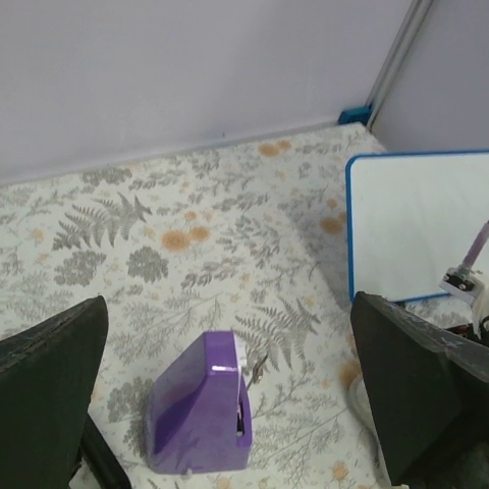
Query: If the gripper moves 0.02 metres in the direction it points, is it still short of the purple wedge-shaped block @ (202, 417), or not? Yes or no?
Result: Yes
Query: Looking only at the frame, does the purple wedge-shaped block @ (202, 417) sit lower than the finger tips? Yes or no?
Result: Yes
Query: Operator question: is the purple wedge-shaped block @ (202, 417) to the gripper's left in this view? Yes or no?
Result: Yes
